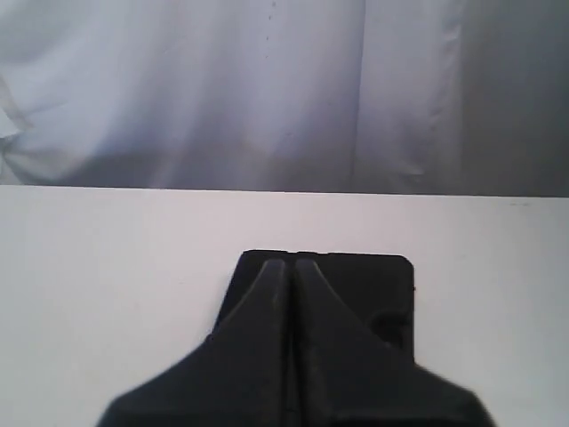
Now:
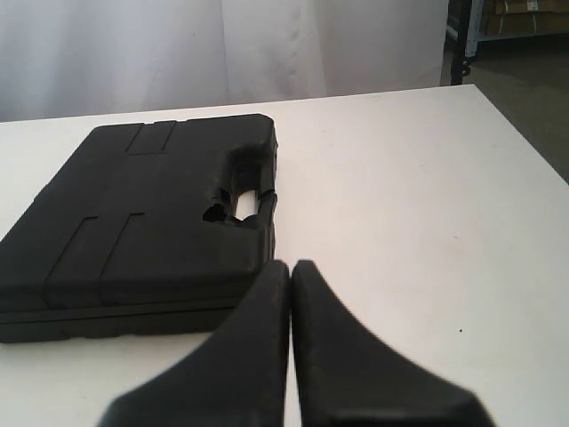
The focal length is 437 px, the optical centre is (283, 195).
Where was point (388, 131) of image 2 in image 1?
[537, 270]
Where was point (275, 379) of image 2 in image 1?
on the gripper
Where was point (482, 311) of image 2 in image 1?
out of view
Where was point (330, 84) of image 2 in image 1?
[466, 154]
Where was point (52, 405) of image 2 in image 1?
out of view
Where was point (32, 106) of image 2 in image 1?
[173, 156]
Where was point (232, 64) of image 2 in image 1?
[363, 133]
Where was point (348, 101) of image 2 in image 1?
[491, 207]
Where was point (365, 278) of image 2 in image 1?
out of view
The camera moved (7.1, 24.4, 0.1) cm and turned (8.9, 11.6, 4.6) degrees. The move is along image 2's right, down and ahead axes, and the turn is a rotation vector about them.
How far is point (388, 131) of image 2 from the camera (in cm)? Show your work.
In image 1: (537, 270)
Lens distortion: small
With the camera's turn undone = (537, 270) rotated by (-8.9, -11.6, -4.6) degrees = (443, 316)
Shift in y = 316 - 131 = 185 px
Pixels from centre = 316 - 195 = 121 px
Depth = (focal length * move down - pixels from centre * move ahead) / shift = (437 * 24.4 - 121 * 0.1) / 185 = (10662.8 - 12.1) / 185 = 10650.7 / 185 = 57.6 cm
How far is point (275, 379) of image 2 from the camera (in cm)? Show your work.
In image 1: it moves with the camera, so can't triangulate
Depth by eye ≈ 6.2 cm
